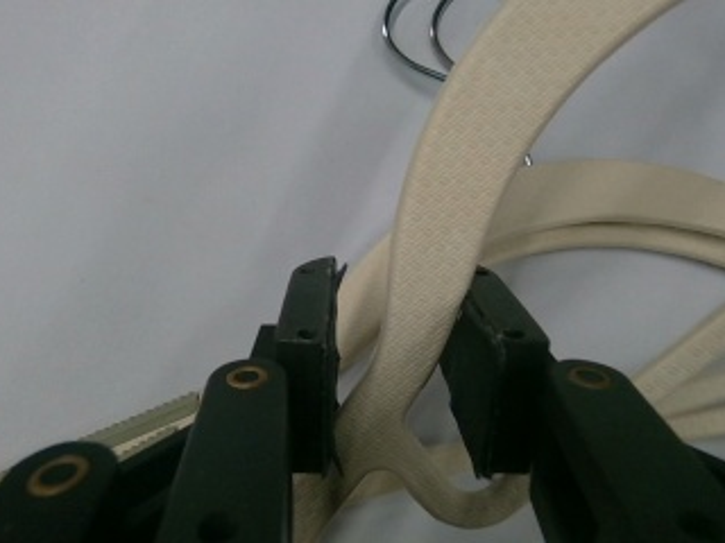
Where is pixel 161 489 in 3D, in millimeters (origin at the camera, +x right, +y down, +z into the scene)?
(-27, 30, 65)

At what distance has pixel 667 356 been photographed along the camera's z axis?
10.3cm

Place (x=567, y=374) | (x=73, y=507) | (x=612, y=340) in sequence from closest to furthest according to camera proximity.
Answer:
(x=73, y=507)
(x=567, y=374)
(x=612, y=340)

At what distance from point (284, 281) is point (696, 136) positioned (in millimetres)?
125

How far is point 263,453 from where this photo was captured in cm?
5.6

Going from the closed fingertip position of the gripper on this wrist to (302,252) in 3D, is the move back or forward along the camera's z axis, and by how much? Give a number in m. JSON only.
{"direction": "forward", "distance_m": 0.030}

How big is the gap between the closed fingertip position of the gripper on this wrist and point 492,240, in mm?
31

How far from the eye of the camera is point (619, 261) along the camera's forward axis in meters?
0.135

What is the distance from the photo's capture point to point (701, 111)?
0.146 meters

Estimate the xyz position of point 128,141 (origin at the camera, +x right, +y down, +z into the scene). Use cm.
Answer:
(-7.9, -4.4, 16.1)

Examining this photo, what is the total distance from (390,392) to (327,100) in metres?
0.106

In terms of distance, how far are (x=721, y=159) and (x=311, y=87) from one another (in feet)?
0.401

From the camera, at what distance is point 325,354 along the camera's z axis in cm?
7.5

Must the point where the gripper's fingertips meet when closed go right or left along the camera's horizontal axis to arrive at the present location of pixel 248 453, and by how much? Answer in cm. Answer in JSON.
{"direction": "left", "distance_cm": 1.8}

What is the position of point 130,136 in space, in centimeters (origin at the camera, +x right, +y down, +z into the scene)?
(-7.8, -4.5, 16.1)

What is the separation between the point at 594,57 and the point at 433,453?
0.272 feet

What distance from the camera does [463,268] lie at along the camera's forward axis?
0.080 m

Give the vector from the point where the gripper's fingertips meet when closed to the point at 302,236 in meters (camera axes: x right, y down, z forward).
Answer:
(-0.022, -0.018, 0.032)

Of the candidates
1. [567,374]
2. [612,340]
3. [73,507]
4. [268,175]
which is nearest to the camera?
[73,507]

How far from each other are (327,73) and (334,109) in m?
0.014

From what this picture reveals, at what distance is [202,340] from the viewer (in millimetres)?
139

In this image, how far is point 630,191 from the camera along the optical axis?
11.6 cm

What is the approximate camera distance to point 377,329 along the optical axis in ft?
0.383

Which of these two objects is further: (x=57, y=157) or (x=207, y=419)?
(x=57, y=157)

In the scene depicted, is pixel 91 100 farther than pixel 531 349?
Yes

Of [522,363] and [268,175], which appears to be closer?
[522,363]
